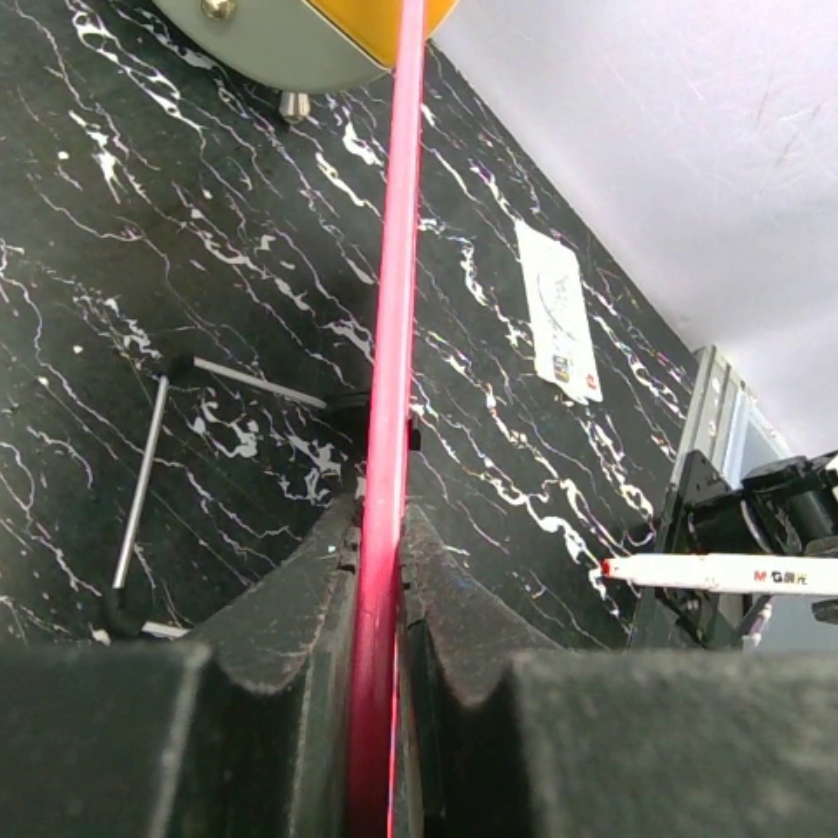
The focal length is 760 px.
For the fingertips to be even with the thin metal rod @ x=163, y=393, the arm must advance 0.19 meters.
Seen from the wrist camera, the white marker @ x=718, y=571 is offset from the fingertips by 0.09 meters to the right.
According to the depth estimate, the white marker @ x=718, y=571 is 0.19 meters from the camera.
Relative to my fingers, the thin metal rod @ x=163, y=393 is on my left.
